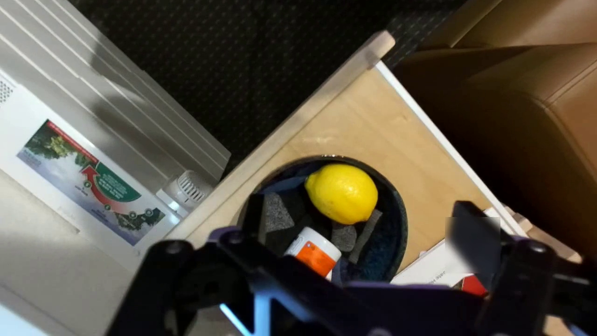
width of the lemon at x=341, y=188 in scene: 7 cm
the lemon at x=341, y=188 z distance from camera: 34 cm
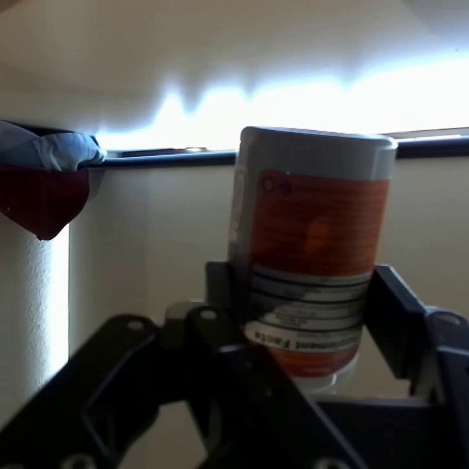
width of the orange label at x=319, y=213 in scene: 4 cm
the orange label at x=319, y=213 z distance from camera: 14 cm
